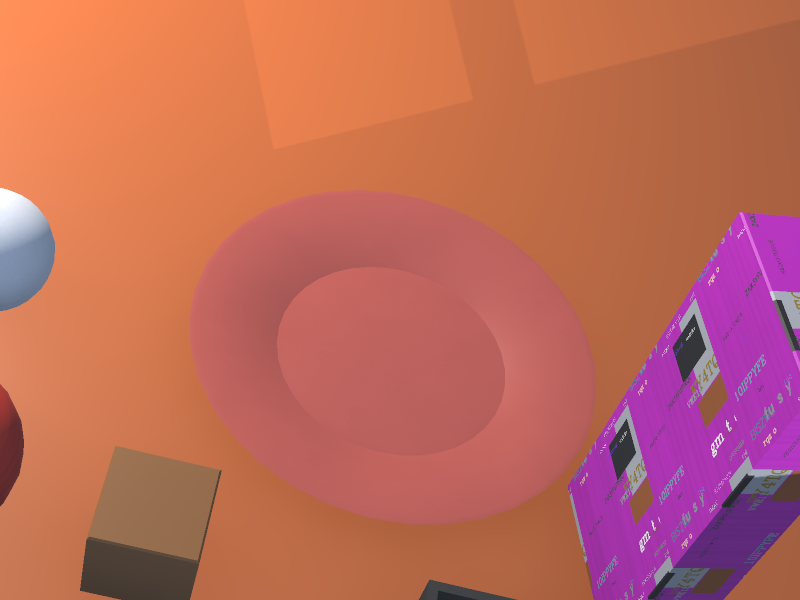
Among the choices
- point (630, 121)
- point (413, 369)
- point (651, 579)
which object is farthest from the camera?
point (630, 121)

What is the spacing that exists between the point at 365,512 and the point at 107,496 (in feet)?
0.381

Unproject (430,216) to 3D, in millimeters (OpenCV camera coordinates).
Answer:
(16, -44, 710)

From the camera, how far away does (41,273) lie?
601mm

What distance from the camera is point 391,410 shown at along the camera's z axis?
0.635 m

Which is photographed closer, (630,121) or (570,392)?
(570,392)

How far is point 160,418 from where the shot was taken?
606 mm

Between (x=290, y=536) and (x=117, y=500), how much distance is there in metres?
0.090

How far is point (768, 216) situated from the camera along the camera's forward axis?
0.494 m

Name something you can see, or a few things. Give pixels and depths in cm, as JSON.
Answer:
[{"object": "cube", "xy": [148, 527], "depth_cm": 52.0}]

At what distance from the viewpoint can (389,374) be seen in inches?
25.54

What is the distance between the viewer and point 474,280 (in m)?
0.696

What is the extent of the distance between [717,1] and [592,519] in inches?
18.54

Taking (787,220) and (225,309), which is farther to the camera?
(225,309)

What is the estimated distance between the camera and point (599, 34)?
0.876 meters

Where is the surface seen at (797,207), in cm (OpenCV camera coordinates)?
(24.1, -5.6, 81.1)

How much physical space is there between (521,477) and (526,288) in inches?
4.66

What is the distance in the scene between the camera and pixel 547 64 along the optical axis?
33.15 inches
